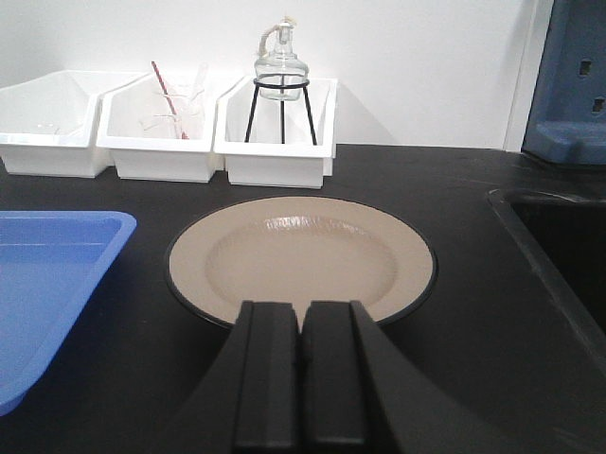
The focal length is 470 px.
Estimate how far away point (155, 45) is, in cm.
77.3
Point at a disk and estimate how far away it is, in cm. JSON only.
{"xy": [301, 260], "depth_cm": 42.7}
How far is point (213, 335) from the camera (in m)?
0.373
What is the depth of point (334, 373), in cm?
8.9
